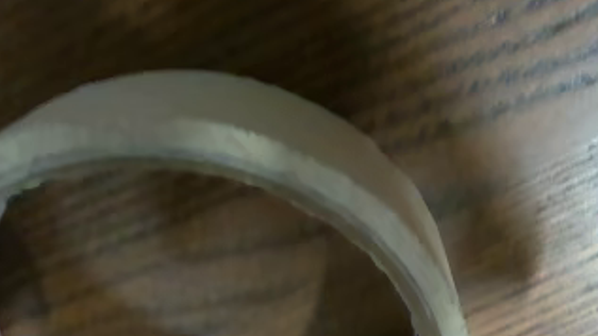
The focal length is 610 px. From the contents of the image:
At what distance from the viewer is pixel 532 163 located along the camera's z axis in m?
0.101

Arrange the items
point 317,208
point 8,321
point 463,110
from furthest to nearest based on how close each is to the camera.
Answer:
point 8,321, point 463,110, point 317,208

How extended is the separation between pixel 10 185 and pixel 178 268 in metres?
0.039

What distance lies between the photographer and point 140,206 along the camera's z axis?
0.357ft

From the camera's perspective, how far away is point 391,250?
0.079 metres

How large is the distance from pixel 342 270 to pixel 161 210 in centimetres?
3.3

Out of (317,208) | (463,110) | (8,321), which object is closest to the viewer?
(317,208)

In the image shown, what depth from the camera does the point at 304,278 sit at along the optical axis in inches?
4.40

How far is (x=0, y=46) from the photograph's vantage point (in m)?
0.100

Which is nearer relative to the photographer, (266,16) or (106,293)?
(266,16)

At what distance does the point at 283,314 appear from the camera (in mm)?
115

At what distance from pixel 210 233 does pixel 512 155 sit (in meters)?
0.054

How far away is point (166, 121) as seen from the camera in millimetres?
75

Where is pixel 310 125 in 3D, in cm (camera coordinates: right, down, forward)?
(0.2, -0.6, 8.7)

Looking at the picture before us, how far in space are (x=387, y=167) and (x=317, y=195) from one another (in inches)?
0.89

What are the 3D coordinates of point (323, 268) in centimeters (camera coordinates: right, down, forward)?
(0.5, 1.8, 11.1)

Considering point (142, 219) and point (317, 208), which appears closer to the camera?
point (317, 208)

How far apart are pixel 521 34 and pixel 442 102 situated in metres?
0.016

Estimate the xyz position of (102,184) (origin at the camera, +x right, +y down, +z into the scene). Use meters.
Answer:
(-0.032, 0.003, 0.108)

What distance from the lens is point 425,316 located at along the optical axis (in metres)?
0.082

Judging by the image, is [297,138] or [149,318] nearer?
[297,138]

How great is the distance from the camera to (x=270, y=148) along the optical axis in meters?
0.075
